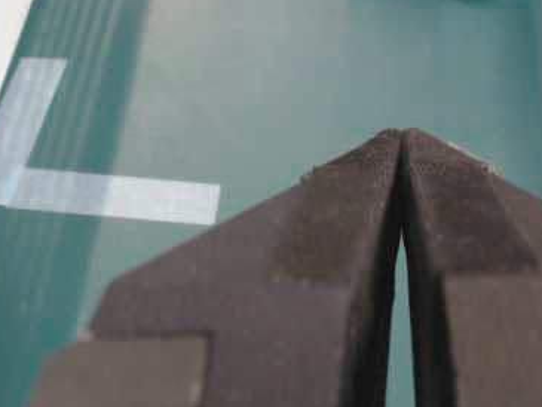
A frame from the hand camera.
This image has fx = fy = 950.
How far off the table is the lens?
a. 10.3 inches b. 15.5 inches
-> a
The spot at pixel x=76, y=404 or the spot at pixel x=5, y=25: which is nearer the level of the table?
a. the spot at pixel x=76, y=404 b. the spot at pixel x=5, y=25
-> b
